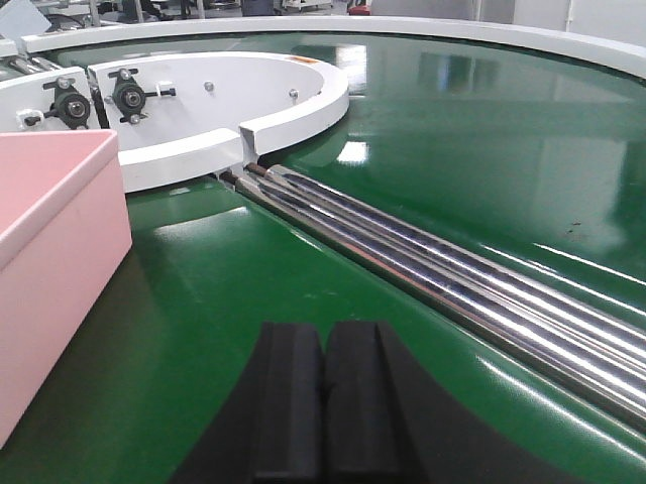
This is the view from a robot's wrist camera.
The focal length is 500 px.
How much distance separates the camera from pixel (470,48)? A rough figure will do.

114 cm

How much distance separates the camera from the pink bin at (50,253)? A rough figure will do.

30 cm

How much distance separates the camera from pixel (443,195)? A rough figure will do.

51 cm

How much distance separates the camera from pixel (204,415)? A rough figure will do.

28 cm

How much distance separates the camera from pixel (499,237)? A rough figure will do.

43 cm

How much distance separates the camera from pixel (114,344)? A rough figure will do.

33 cm

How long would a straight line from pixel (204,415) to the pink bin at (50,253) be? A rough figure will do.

13 cm

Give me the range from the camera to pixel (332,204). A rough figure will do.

50 cm

